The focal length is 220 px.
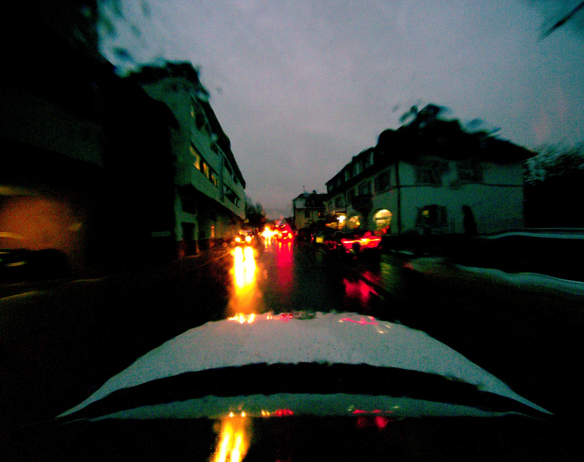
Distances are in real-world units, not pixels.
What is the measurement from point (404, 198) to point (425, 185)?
7.10 feet

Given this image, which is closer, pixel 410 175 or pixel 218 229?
pixel 410 175

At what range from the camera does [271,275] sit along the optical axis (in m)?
7.46

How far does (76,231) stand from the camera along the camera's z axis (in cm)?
803

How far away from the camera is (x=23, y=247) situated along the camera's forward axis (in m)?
8.10

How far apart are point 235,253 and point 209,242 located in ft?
14.4

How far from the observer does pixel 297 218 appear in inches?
1999

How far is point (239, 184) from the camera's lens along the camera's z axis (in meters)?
34.6

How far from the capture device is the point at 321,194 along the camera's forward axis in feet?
178

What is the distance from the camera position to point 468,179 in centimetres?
2184

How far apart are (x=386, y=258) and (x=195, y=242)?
12.7 meters

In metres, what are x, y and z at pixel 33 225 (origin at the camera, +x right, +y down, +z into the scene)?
(-9.78, -0.14, 8.15)

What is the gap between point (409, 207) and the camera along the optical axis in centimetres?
1788

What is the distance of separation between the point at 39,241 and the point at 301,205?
45116 millimetres

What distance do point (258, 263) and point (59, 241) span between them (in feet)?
24.3

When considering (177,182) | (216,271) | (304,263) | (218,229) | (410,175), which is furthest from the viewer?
(218,229)

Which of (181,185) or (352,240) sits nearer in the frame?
(352,240)

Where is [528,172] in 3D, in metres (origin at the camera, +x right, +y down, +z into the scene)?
(25.78, -6.22, 24.25)

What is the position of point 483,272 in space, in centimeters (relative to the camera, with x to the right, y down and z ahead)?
(237, 53, 276)

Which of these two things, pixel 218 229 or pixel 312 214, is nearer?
pixel 218 229

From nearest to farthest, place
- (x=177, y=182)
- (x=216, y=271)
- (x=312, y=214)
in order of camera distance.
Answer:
(x=177, y=182) < (x=216, y=271) < (x=312, y=214)

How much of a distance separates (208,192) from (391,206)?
15.2 metres

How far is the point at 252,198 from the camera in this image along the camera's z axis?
4532 cm
